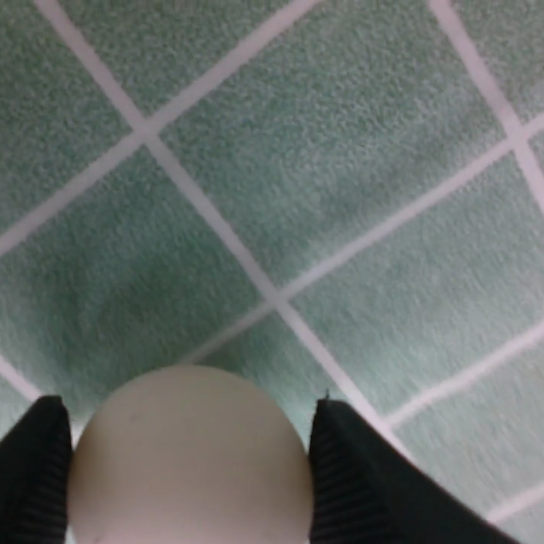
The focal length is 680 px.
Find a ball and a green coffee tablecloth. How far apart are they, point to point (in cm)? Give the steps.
Ball: pixel (189, 460), depth ≈ 9.7 cm
Green coffee tablecloth: pixel (218, 151), depth ≈ 11.0 cm
Difference in the image plane ≈ 4.7 cm
Depth difference = 11.0 - 9.7 = 1.3 cm
Distance = sqrt(difference in the image plane^2 + depth difference^2) = sqrt(4.7^2 + 1.3^2) = 4.9 cm
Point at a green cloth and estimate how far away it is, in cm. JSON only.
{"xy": [135, 301], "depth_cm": 11.9}
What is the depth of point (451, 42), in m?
0.11
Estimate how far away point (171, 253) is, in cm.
11.6
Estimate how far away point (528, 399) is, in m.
0.14
